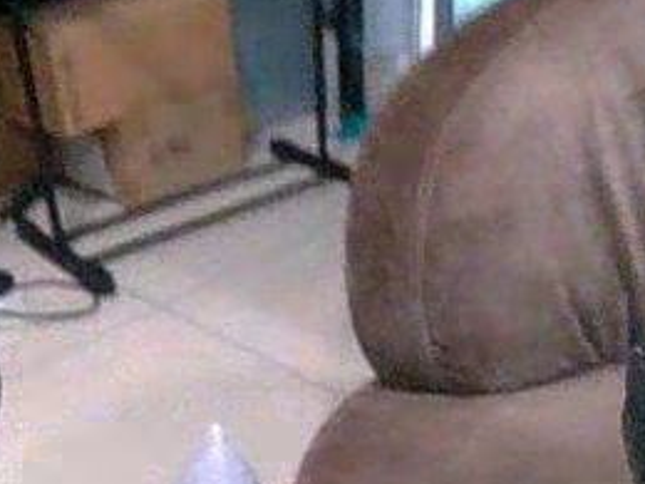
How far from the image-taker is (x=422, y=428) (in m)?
0.783

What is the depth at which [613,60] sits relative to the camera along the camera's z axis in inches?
32.61

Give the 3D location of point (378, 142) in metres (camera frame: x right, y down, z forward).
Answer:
(0.042, -0.078, 0.812)

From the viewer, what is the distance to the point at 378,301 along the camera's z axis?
810 mm

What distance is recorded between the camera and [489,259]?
0.798 m

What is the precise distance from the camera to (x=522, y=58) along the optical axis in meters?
0.815

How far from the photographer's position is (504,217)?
79.8cm

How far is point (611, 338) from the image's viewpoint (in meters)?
0.863

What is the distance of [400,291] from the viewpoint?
0.796 metres

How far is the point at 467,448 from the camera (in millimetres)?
745

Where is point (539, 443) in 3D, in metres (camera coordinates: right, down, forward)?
(0.157, 0.147, 0.746)
